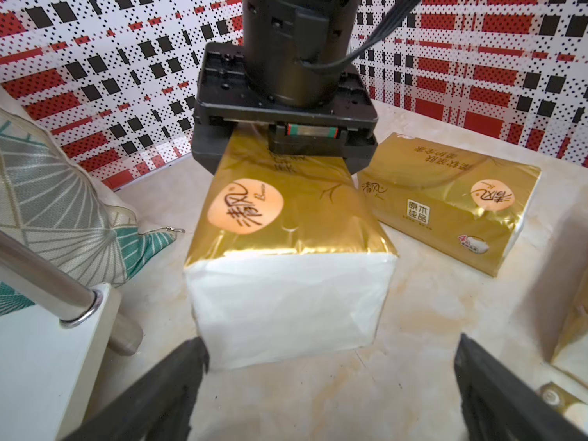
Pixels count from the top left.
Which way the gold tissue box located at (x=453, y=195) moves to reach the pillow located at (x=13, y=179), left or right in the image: left.
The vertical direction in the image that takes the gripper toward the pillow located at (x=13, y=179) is up.
